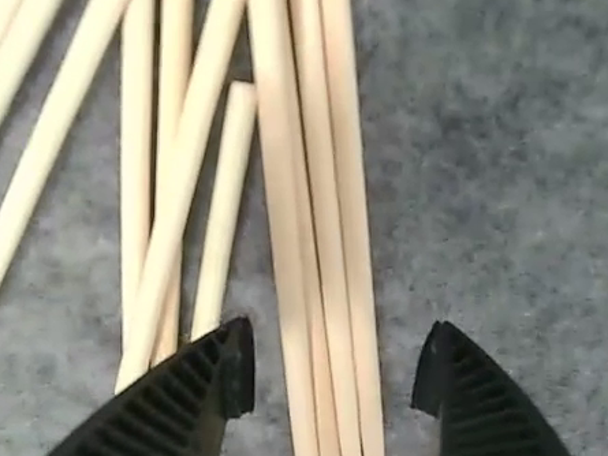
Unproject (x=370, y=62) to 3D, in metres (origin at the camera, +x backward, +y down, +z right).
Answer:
(-0.131, -0.035, 0.014)

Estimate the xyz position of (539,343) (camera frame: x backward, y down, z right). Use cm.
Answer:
(-15.2, 2.8, 5.7)

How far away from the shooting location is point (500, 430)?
9.8 centimetres

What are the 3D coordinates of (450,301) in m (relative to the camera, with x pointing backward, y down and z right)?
(-0.148, 0.017, 0.035)

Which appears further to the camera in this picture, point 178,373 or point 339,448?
point 339,448

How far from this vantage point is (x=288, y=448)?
156mm

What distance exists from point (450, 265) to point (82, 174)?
85mm

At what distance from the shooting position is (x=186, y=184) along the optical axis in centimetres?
12.9

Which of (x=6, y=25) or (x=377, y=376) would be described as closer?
(x=6, y=25)

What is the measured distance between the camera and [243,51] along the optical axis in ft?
0.422

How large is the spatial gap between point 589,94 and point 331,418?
3.70 inches

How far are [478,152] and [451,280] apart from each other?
3.0 centimetres

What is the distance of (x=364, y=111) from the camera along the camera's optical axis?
13.4 cm

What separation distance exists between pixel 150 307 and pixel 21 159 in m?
0.042

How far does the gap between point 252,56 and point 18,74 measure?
4.7 cm

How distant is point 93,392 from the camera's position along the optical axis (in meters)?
0.148

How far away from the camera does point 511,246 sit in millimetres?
145

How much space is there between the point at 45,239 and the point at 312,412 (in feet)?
0.245

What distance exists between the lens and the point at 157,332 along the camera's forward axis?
0.141 m

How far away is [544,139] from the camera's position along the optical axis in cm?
13.8
